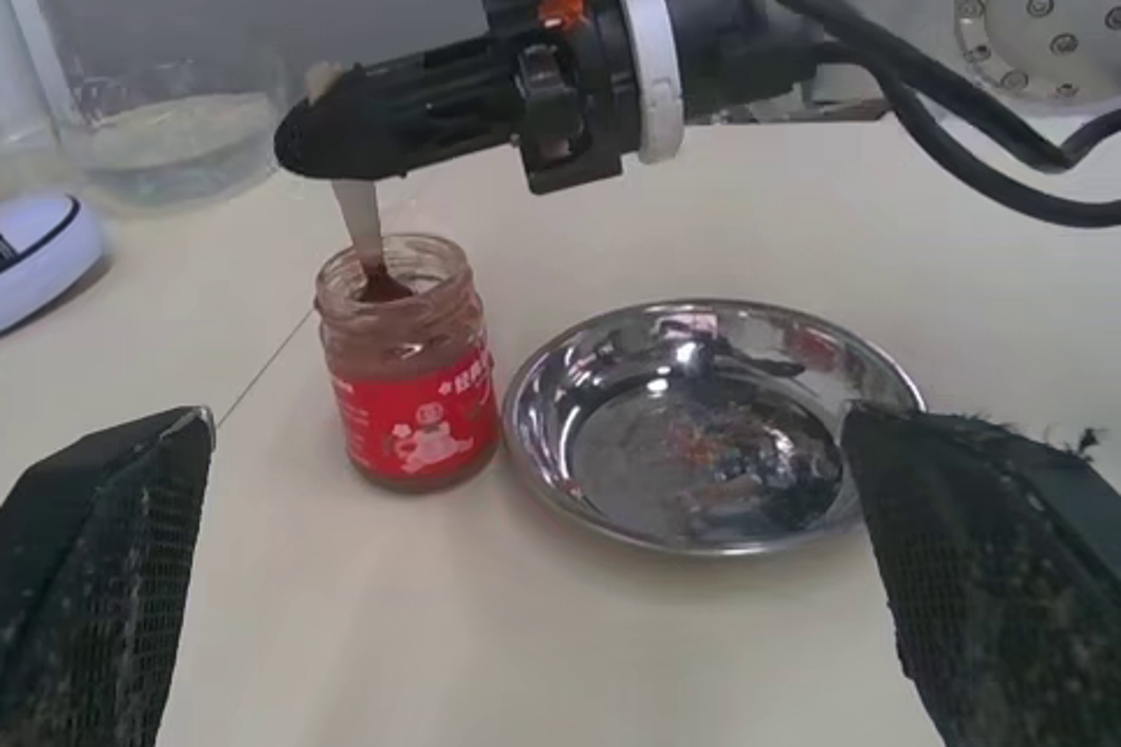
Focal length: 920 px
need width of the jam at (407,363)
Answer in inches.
2.1 in
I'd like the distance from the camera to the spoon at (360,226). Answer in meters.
0.303 m
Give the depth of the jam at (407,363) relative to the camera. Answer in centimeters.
29.9 cm
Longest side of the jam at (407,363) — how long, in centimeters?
8.6 cm
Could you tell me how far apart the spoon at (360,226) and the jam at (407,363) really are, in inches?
1.9 in
